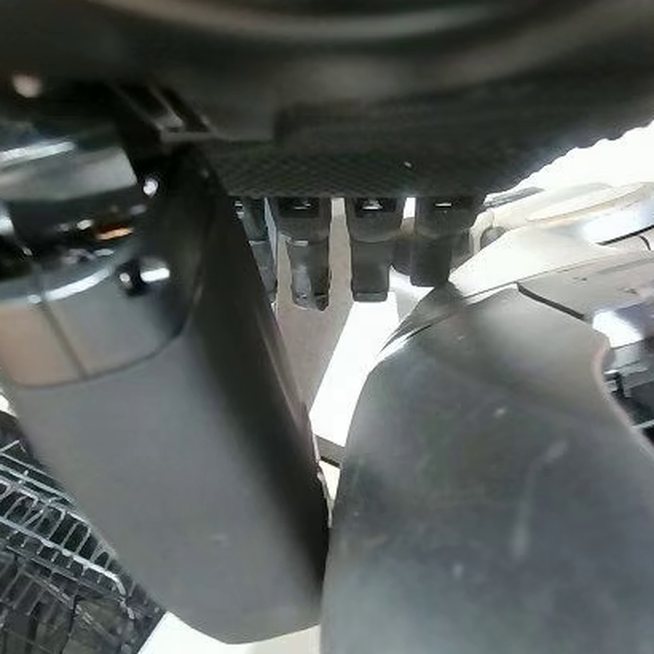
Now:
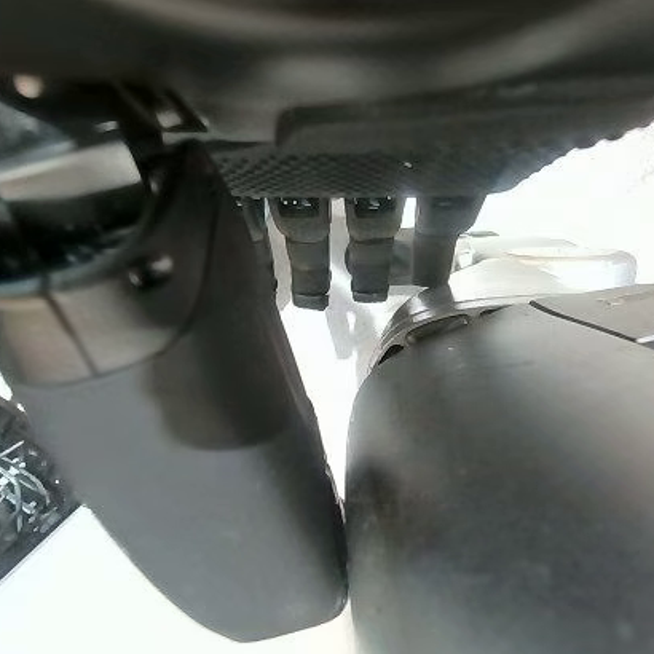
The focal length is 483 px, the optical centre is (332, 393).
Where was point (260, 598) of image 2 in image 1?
[242, 600]
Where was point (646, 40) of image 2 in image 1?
on the gripper
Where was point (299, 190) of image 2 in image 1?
on the gripper
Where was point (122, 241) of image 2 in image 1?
on the gripper
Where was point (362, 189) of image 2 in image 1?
on the gripper
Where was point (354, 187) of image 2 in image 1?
on the gripper
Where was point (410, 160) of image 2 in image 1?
on the gripper
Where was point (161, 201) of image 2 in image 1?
on the gripper
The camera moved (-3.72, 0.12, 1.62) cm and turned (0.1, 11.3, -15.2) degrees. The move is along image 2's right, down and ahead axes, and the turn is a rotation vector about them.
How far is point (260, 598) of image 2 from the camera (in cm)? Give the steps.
In image 1: (242, 600)
Lens distortion: small
With the camera's turn undone = (242, 600) rotated by (-0.1, -11.3, 15.2) degrees = (83, 569)
Parallax in x = 83 − 260 = -177 px
Pixels from centre = 83 − 332 = -249 px
Depth = (focal length × move right − pixels from centre × move ahead) / parallax = (483 × (-3.72) − (-249) × 1.62) / (-177) = (-1796.76 − (-403.38)) / (-177) = -1393.38 / (-177) = 7.9 cm
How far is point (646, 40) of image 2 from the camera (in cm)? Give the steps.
In image 1: it moves with the camera, so can't triangulate
Depth ≈ 4.4 cm
